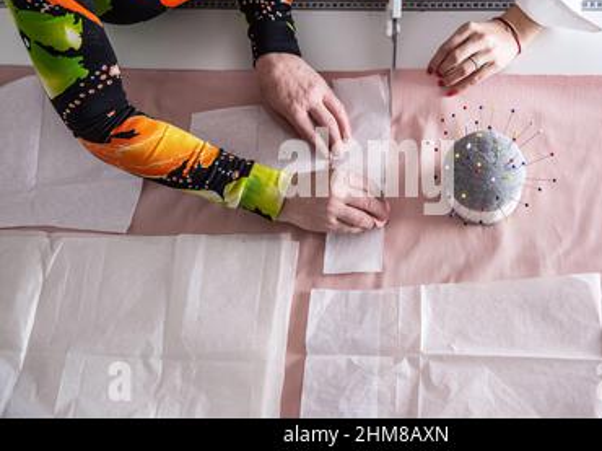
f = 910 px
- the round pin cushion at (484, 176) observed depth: 1098 mm.
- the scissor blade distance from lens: 1257 mm.
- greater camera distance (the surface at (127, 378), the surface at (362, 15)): The surface at (362, 15).
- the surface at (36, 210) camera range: 1207 mm.
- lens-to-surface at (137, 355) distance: 1105 mm.
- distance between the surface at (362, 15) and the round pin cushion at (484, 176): 339 mm.
